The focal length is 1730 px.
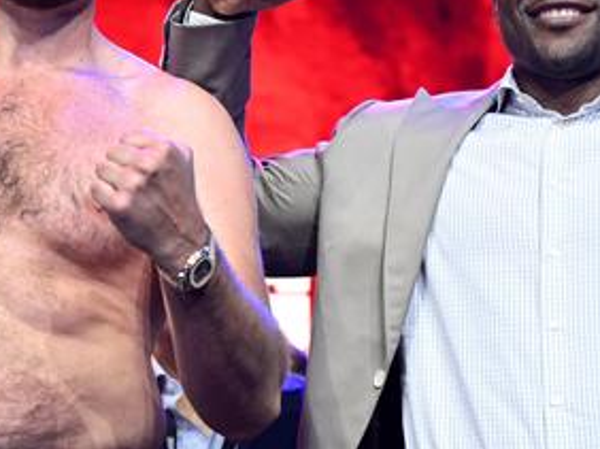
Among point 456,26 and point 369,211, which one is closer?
point 369,211

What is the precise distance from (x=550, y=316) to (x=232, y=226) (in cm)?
45

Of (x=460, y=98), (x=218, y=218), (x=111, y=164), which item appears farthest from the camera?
(x=460, y=98)

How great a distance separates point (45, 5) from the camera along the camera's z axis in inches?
94.6

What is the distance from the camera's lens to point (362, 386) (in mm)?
2392

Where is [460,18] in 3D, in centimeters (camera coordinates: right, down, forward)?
(50, -65, 546)

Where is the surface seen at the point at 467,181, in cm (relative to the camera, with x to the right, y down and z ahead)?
(24, -6, 252)

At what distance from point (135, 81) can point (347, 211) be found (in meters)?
0.37

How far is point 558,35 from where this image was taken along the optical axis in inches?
103

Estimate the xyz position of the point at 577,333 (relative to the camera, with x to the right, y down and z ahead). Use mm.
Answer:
(376, 147, 2368)

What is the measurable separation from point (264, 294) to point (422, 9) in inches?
130

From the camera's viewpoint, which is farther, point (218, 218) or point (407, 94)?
point (407, 94)

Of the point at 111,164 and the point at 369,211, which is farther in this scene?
the point at 369,211

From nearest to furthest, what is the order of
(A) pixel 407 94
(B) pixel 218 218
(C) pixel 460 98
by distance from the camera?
1. (B) pixel 218 218
2. (C) pixel 460 98
3. (A) pixel 407 94

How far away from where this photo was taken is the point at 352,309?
244 cm

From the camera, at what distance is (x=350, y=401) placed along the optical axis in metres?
2.39

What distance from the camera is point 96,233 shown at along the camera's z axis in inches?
86.4

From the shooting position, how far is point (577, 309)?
238cm

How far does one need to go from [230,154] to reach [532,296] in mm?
459

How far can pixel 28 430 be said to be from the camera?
2071 mm

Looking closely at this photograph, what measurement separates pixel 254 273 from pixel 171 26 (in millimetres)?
516

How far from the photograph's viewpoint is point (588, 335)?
2.37 m

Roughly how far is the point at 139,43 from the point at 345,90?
2.22 feet
